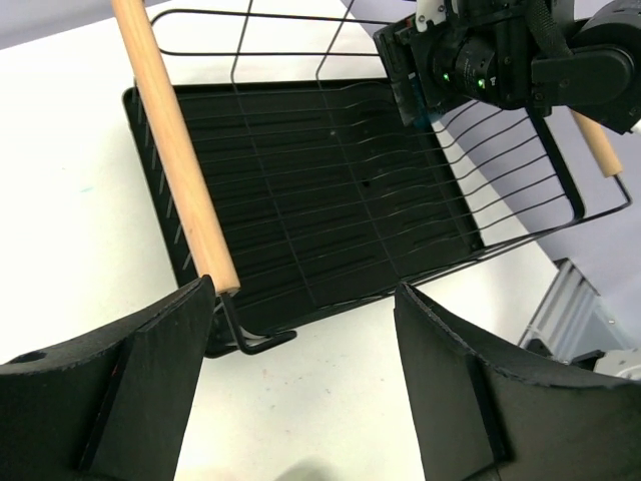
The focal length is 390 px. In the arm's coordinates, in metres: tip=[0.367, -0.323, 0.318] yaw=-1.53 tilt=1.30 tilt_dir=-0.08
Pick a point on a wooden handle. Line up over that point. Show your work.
Wooden handle: pixel (175, 150)
Spot straight below the gripper: (196, 361)
Offset right in the picture: about -0.055 m
Offset up in the picture: about 0.086 m
Picture right, in the arm's axes = (cos(yaw), sin(yaw)) = (cos(-1.53), sin(-1.53)) = (0.041, -0.999)
Picture up, in the arm's axes = (-sin(yaw), cos(yaw)) = (0.999, 0.041)
Move = offset right * picture right + offset up * picture up = -0.055 * (0.041, -0.999) + 0.086 * (0.999, 0.041) = (0.084, 0.058) m
Goal = tip + move = (0.367, -0.323) + (0.084, 0.058) = (0.451, -0.265) m
Length of the move = sqrt(0.084^2 + 0.058^2) = 0.102 m
Lined up to begin with (within 0.02 m)? 0.102 >= 0.02, so no
